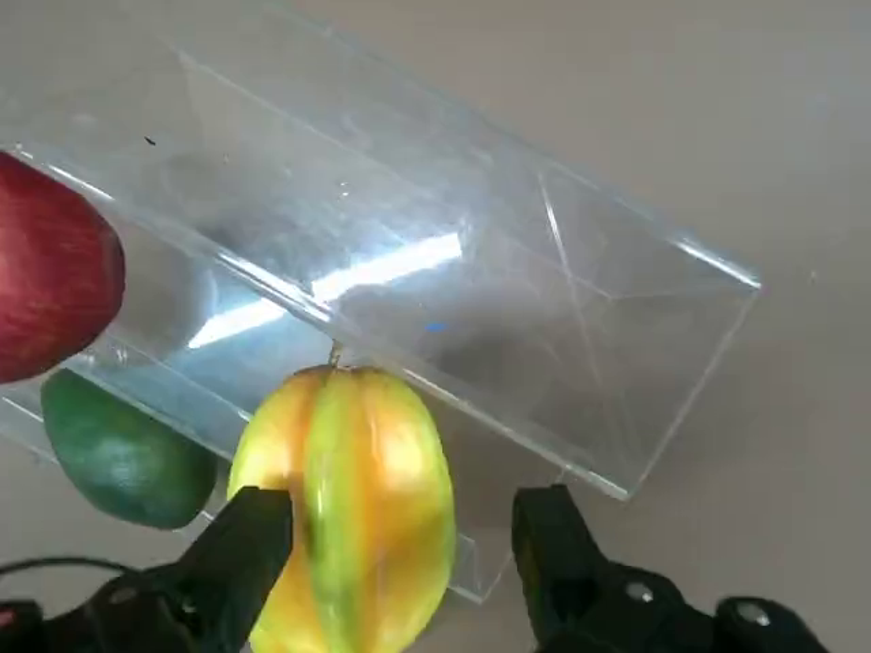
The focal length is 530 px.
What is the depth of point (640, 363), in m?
0.30
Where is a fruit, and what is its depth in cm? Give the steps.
Location: (140, 472)
Opposite edges: (43, 416), (202, 507)
Size in the image = √((202 - 43)² + (507 - 416)²) = 183 px
True size ≈ 8.3 cm
Depth = focal length · true size / size in the image = 530 · 8.3 / 183 = 24.0 cm
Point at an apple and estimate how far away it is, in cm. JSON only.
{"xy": [61, 255], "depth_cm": 16.5}
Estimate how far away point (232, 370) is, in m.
0.31
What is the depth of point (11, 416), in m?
0.32
